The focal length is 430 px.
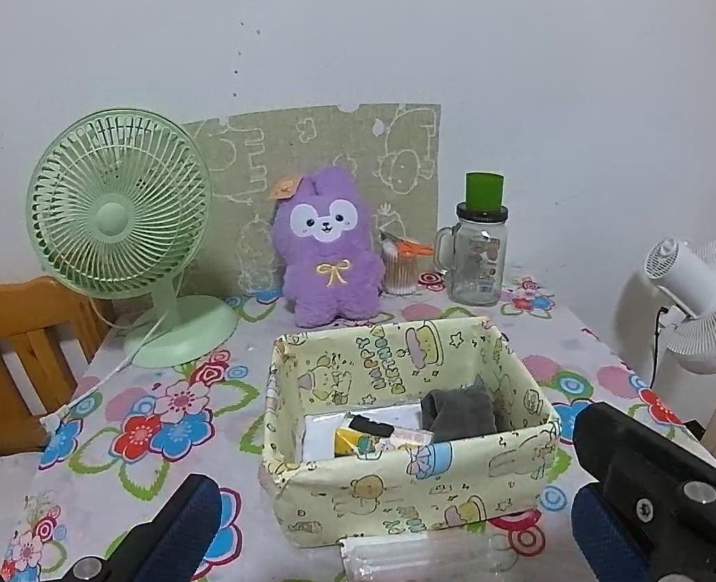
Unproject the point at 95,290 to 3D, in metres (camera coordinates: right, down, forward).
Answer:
(-0.302, -0.012, 0.427)

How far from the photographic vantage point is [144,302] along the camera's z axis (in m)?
0.66

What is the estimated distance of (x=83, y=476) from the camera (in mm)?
338

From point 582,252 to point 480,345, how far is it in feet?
1.68

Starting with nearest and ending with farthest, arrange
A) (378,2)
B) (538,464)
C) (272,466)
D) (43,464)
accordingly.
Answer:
1. (272,466)
2. (538,464)
3. (43,464)
4. (378,2)

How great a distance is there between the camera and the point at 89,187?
36.7cm

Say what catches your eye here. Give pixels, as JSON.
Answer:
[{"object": "desk", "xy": [161, 491]}]

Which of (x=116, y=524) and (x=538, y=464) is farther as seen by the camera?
(x=116, y=524)

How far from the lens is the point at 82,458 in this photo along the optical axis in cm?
35.9

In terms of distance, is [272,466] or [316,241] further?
[316,241]

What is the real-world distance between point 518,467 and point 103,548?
0.34 m

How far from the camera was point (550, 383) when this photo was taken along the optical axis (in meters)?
0.43

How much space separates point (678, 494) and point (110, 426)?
1.632 feet

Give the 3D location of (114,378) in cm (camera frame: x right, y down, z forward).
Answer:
(-32.4, 10.2, 49.0)

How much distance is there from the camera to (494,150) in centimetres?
65.3

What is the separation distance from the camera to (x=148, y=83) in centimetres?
52.6

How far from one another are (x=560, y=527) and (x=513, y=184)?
1.850 ft

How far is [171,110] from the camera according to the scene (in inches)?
21.71
